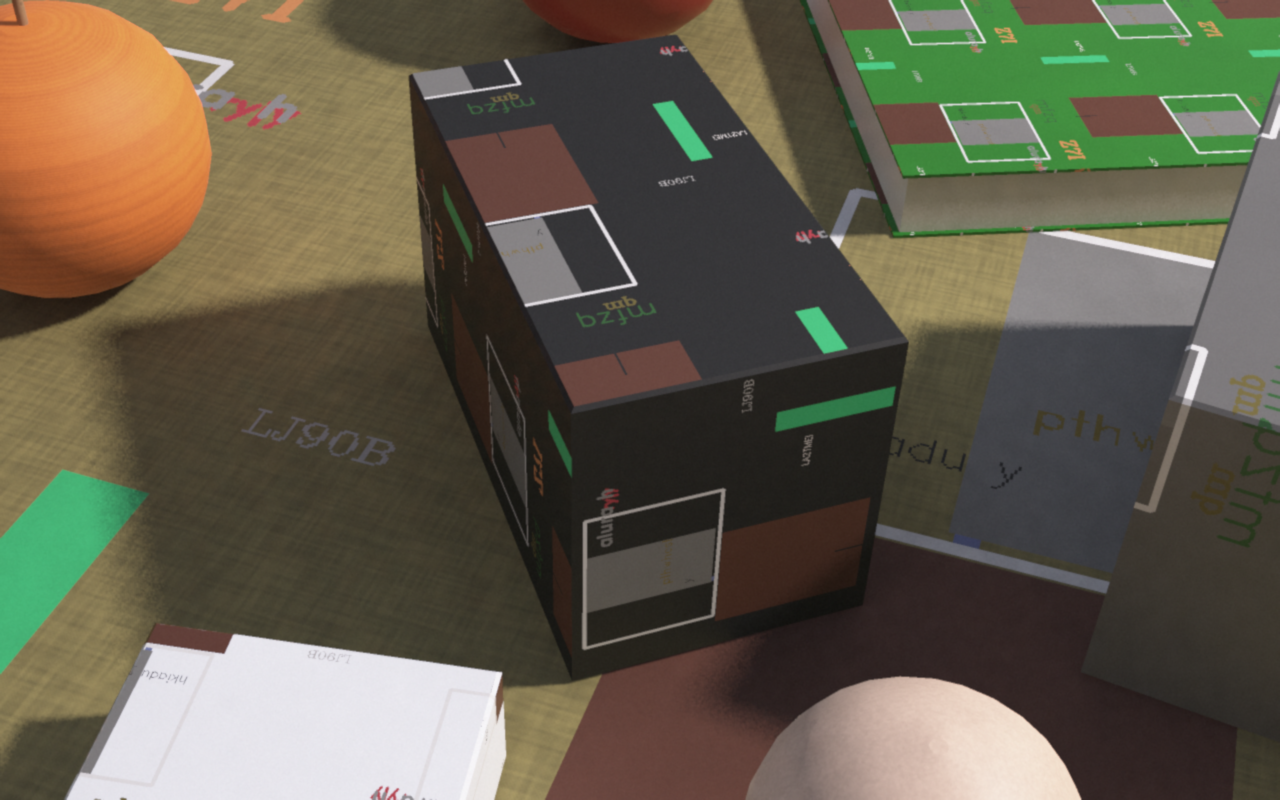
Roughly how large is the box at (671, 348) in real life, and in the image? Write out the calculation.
Real span ≈ 13.8 cm
Edges: (593, 47), (746, 635)
Span in the image = sqrt((746 - 593)^2 + (635 - 47)^2) = 608 px
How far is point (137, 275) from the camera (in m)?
0.403
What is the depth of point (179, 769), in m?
0.270
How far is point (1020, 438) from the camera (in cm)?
37.8
